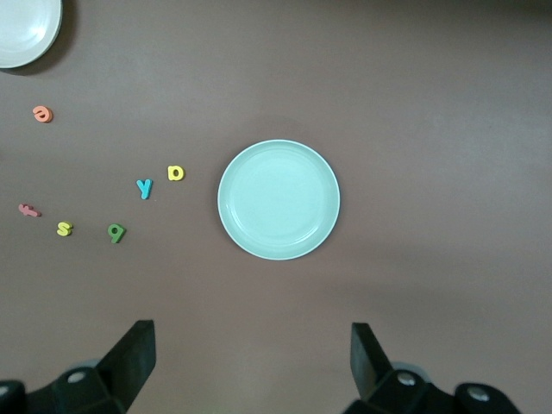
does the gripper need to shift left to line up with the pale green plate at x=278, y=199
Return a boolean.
false
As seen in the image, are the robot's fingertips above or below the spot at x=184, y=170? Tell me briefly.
In the image, the robot's fingertips are below the spot at x=184, y=170.
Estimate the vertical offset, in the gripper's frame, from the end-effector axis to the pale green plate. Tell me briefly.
I'd say 2.8 cm up.
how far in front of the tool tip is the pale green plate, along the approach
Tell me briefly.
40.4 cm from the fingertips.
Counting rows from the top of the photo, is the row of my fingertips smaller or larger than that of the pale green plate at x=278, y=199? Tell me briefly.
The row number is larger for the fingertips.
